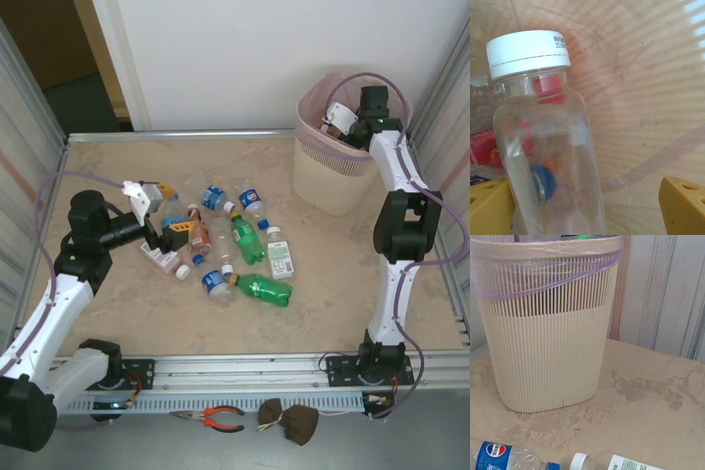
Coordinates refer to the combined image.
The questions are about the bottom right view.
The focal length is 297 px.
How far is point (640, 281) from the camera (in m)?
0.770
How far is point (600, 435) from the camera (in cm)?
51.1
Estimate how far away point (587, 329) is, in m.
0.487
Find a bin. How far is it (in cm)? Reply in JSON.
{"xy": [546, 344], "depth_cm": 47.3}
